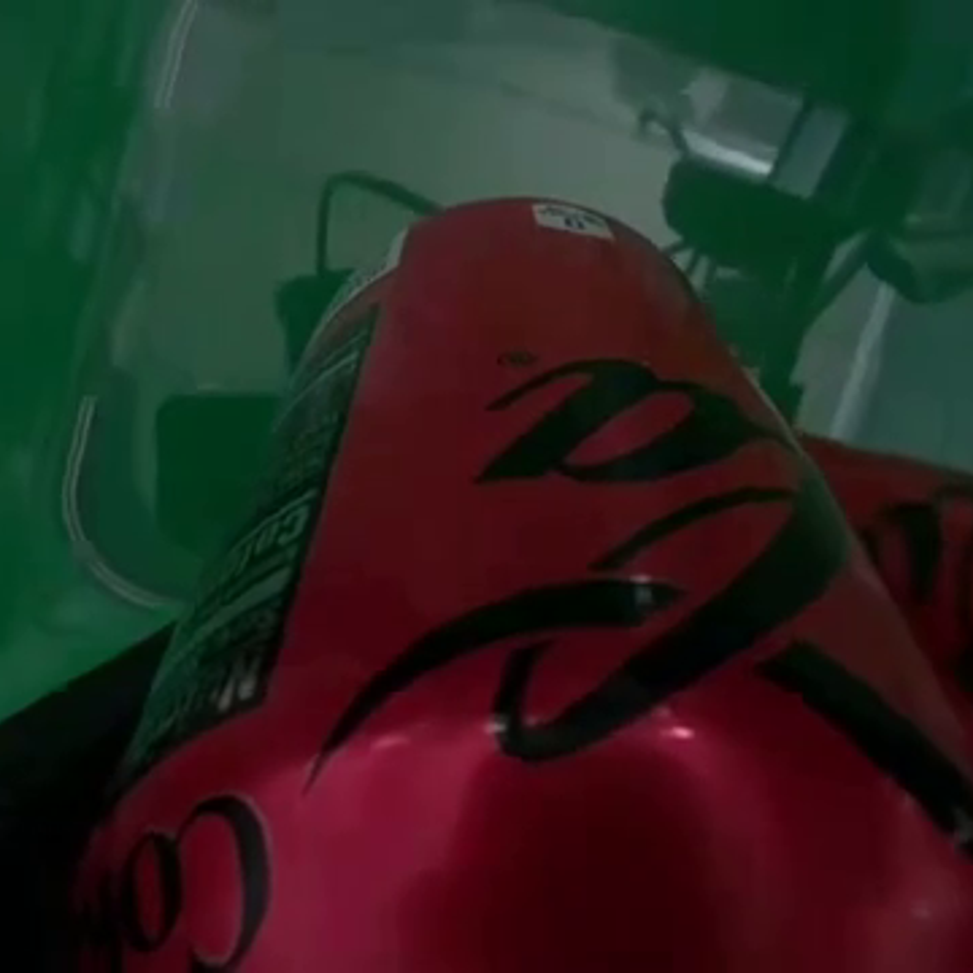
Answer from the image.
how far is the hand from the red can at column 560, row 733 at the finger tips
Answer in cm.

5.9

